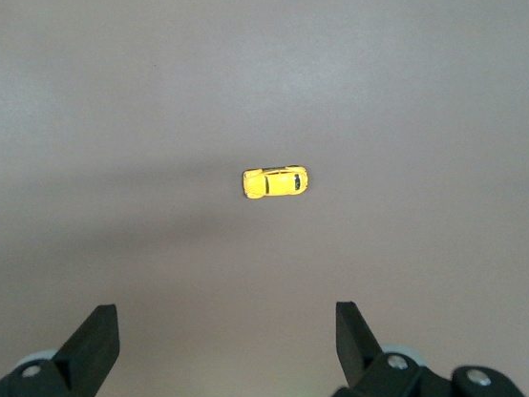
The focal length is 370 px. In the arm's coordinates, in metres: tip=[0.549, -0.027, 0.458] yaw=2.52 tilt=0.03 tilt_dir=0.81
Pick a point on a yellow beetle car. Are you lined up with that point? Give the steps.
Yellow beetle car: at (275, 182)
Going straight down, the gripper lands at: (245, 166)
Gap right in the picture ≈ 0.048 m
Gap up in the picture ≈ -0.022 m
Picture right, in the arm's axes = (cos(yaw), sin(yaw)) = (cos(2.52), sin(2.52)) = (-0.813, 0.582)
Picture up, in the arm's axes = (-sin(yaw), cos(yaw)) = (-0.582, -0.813)
Move = gap right × picture right + gap up × picture up = 0.048 × (-0.813, 0.582) + (-0.022) × (-0.582, -0.813) = (-0.026, 0.046) m
New position = tip + move = (0.549, -0.027) + (-0.026, 0.046) = (0.523, 0.019) m
Distance to move = √((-0.026)² + 0.046²) = 0.053 m
Lined up (within 0.02 m)? 0.053 ≥ 0.02, so no
